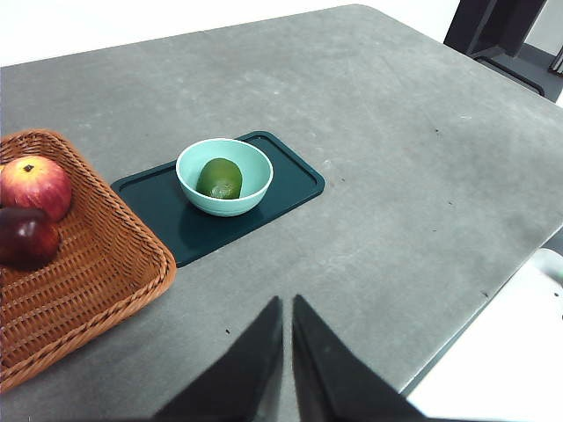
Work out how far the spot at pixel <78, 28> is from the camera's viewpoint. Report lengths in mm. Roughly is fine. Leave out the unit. 725
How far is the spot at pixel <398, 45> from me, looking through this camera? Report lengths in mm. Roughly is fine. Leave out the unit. 991
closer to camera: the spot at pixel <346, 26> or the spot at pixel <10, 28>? spot at pixel <10, 28>
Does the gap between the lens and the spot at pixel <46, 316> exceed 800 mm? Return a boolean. False
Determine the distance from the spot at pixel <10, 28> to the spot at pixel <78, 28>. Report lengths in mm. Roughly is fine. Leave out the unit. 109
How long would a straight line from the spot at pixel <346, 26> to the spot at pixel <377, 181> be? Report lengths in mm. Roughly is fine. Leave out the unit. 588
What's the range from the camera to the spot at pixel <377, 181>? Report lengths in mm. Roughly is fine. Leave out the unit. 619
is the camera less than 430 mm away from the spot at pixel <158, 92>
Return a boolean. False
